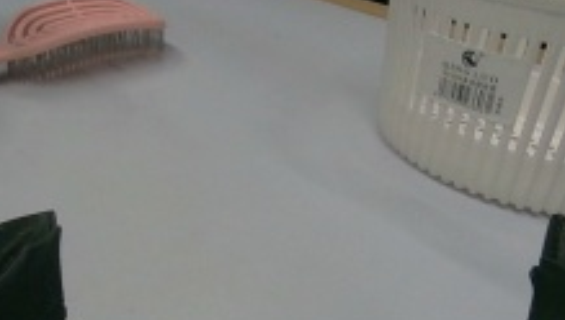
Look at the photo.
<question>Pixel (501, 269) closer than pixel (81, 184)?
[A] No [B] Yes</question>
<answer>[B] Yes</answer>
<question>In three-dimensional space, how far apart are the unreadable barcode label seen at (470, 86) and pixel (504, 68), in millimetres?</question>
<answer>17 millimeters</answer>
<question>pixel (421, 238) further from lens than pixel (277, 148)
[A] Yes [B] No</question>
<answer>[B] No</answer>
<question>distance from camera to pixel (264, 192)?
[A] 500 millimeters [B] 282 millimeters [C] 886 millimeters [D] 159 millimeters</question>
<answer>[B] 282 millimeters</answer>
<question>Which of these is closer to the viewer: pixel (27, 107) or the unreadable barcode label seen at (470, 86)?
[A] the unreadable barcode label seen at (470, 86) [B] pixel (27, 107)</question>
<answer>[A] the unreadable barcode label seen at (470, 86)</answer>
